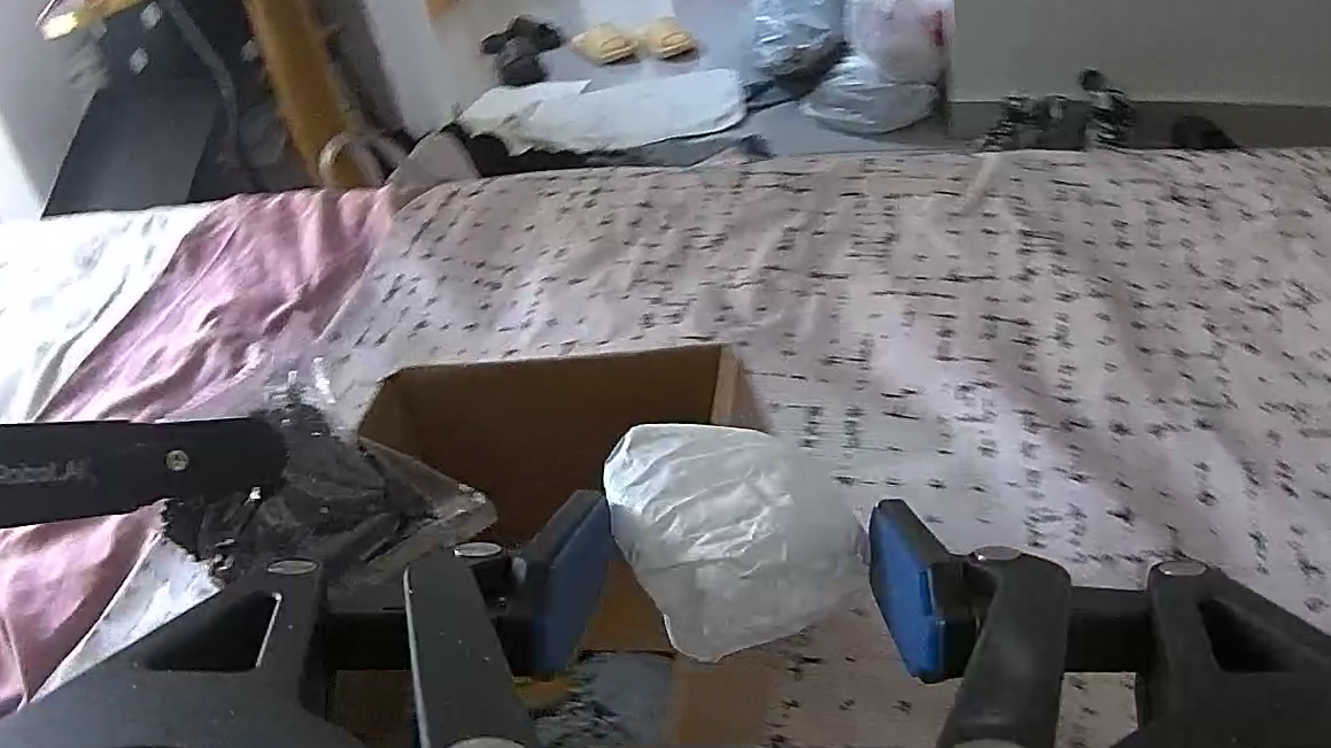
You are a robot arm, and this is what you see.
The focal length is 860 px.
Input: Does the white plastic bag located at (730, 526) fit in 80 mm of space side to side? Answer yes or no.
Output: Yes
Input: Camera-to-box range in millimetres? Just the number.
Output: 355
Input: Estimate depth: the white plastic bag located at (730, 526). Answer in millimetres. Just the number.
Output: 131
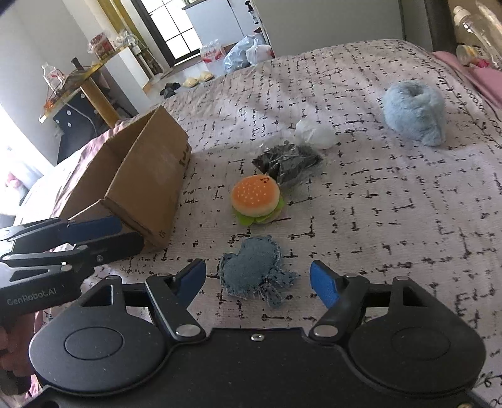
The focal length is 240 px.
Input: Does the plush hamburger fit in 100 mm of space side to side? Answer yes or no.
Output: Yes
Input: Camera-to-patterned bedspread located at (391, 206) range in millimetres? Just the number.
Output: 209
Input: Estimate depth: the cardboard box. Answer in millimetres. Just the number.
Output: 234
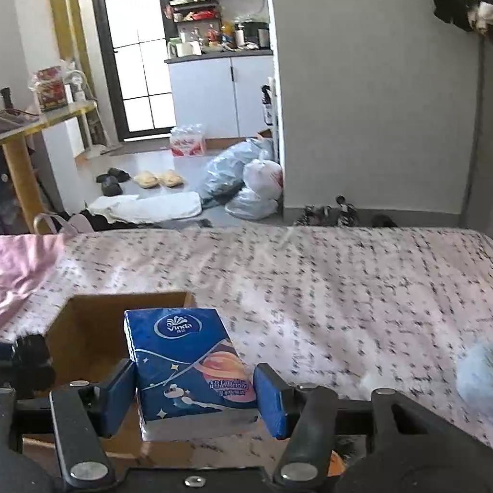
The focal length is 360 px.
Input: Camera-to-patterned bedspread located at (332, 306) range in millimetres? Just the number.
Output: 482
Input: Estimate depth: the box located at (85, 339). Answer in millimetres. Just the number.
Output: 441
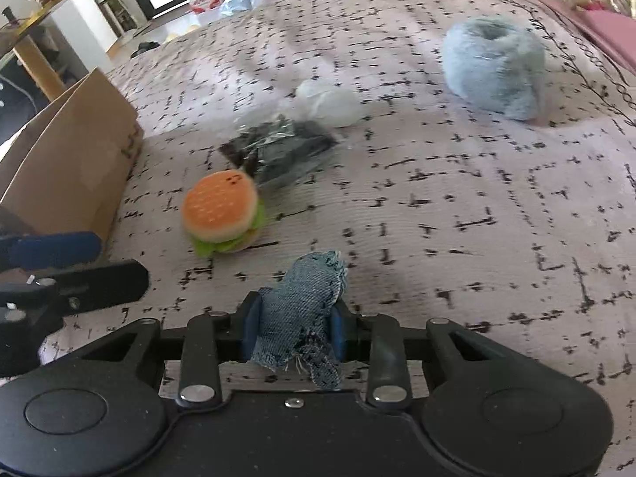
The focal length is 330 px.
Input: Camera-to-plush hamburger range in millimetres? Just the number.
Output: 186
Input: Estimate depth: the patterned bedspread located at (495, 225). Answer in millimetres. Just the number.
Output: 163
